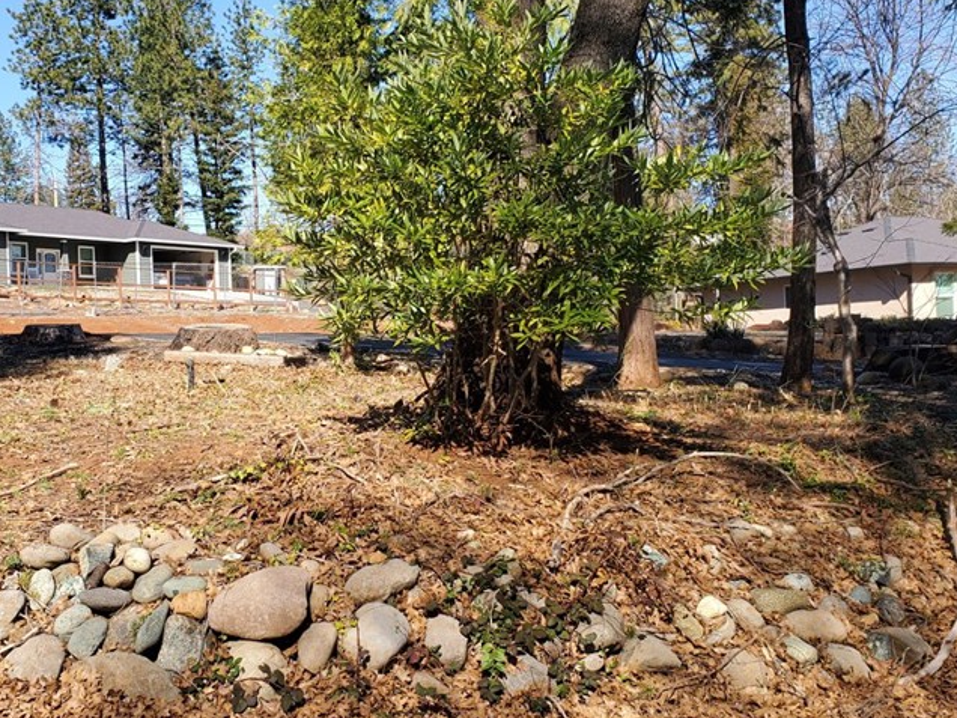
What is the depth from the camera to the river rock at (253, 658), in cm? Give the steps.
Edge pixels: (231, 657), (286, 658)
Actual size across the view: about 23.6 cm
Size in pixels = sqrt((286 - 231)^2 + (658 - 657)^2) = 55 px
Focal length: about 840 px
Depth = focal length * actual size / size in pixels = 840 * 23.6 / 55 = 360.4 cm
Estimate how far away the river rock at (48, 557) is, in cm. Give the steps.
Edge pixels: (18, 556), (70, 556)
Actual size across the view: about 25.4 cm
Size in pixels = 70 - 18 = 52 px
Depth = focal length * actual size / size in pixels = 840 * 25.4 / 52 = 410.3 cm
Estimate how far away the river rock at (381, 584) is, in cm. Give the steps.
Edge pixels: (344, 592), (420, 570)
Actual size across the view: about 36.6 cm
Size in pixels = sqrt((420 - 344)^2 + (592 - 570)^2) = 79 px
Depth = focal length * actual size / size in pixels = 840 * 36.6 / 79 = 389.2 cm
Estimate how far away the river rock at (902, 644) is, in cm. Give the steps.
Edge pixels: (866, 644), (931, 648)
Actual size across the view: about 31.1 cm
Size in pixels = sqrt((931 - 866)^2 + (648 - 644)^2) = 65 px
Depth = focal length * actual size / size in pixels = 840 * 31.1 / 65 = 401.9 cm
